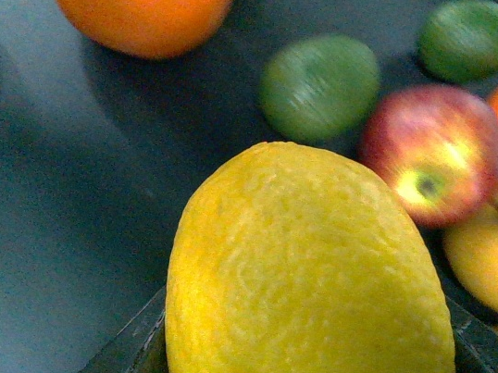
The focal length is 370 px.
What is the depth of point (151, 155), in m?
0.190
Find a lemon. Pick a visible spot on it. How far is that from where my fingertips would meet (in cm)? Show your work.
Where the fingertips would meet: at (293, 291), depth: about 10.0 cm
Lemon: at (306, 288), depth: about 6.3 cm
Forward = object depth - fingertip depth = 6.3 - 10.0 = -3.7 cm
Right of the fingertips: about -0.1 cm
Down from the fingertips: about -0.9 cm
Distance = sqrt(forward^2 + right^2 + down^2) = sqrt((-3.7)^2 + (-0.1)^2 + (-0.9)^2) = 3.8 cm
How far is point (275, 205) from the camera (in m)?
0.068
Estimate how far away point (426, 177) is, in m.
0.182
